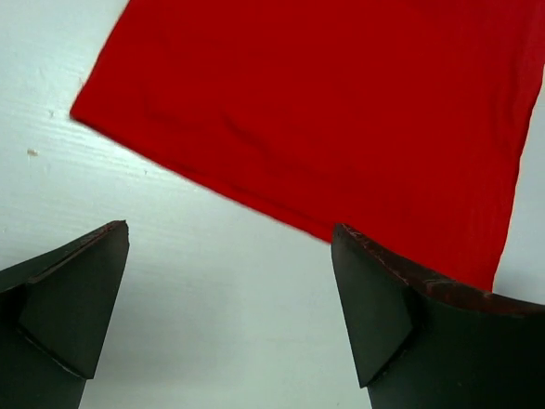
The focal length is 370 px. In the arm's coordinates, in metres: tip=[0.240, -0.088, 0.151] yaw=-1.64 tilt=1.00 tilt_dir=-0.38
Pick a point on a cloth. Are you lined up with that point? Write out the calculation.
Cloth: pixel (360, 95)
Spot straight below the gripper: (156, 218)
Offset right in the picture ~ 0.190 m
Offset up in the picture ~ 0.116 m
Picture right, in the arm's axes = (cos(yaw), sin(yaw)) = (cos(-1.64), sin(-1.64)) = (-0.069, -0.998)
Picture up, in the arm's axes = (-sin(yaw), cos(yaw)) = (0.998, -0.069)
Move = offset right * picture right + offset up * picture up = 0.190 * (-0.069, -0.998) + 0.116 * (0.998, -0.069) = (0.103, -0.198) m
New position = tip + move = (0.240, -0.088) + (0.103, -0.198) = (0.343, -0.286) m
Distance to move = sqrt(0.103**2 + (-0.198)**2) = 0.223 m
Lined up (within 0.02 m)? 0.223 >= 0.02, so no
